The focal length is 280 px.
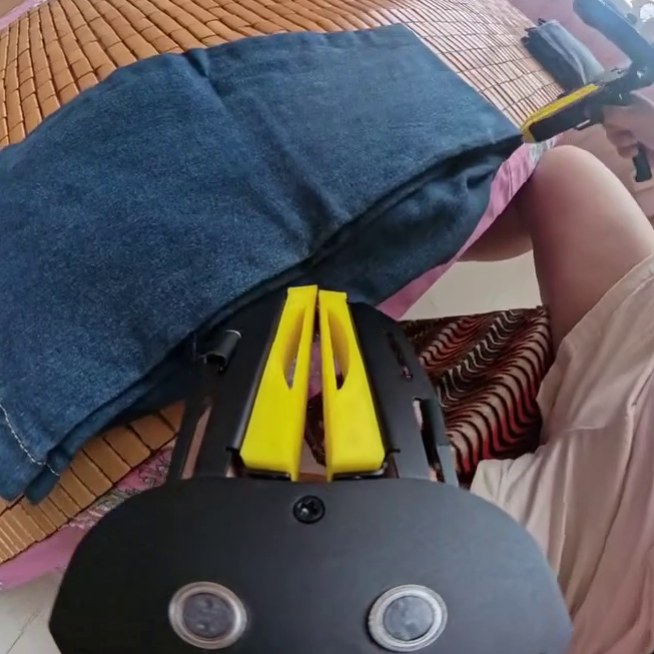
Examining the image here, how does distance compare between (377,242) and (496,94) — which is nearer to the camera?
(377,242)

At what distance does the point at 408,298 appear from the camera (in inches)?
10.45

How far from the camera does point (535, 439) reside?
268mm

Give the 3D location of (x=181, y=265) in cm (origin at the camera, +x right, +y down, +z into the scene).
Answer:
(-9.0, -3.6, 15.8)

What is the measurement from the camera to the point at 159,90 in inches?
5.99

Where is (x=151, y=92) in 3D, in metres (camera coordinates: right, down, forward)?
(-0.144, -0.184, 0.150)

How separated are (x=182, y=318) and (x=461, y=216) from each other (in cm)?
23.2

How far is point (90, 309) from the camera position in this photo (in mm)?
140

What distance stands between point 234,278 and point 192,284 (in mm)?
26

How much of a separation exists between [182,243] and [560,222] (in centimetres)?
45.6

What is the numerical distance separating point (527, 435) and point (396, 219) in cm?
28.1

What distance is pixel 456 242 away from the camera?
225 millimetres

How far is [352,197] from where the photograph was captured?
188 millimetres

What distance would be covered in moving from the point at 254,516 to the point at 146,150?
22.6cm

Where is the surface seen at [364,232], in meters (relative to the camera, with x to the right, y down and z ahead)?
(0.027, -0.068, 0.197)

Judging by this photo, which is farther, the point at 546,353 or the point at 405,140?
the point at 546,353

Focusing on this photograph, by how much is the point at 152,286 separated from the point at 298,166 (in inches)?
5.15

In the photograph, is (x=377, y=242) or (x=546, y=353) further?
(x=546, y=353)

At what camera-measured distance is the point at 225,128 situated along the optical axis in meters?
0.17

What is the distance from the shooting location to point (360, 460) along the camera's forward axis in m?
0.07

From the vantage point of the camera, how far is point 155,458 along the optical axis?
187mm
